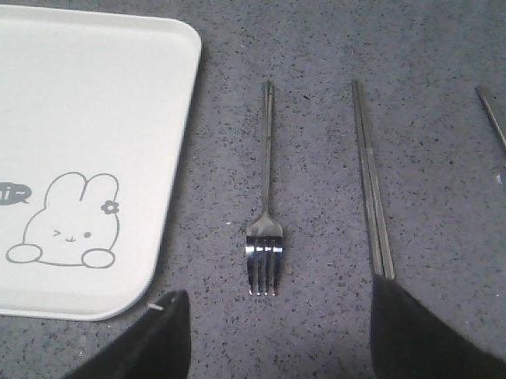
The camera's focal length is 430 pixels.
Prompt: Suppose something hits the metal utensil handle near (494,114) on the side next to the fork near (264,233). Does the metal utensil handle near (494,114) move left or right in the image?
Response: Right

Prompt: If the image were wrongly displayed as its mirror image, which way would one look from the fork near (264,233) to find the metal utensil handle near (494,114), right or left?
Response: Left

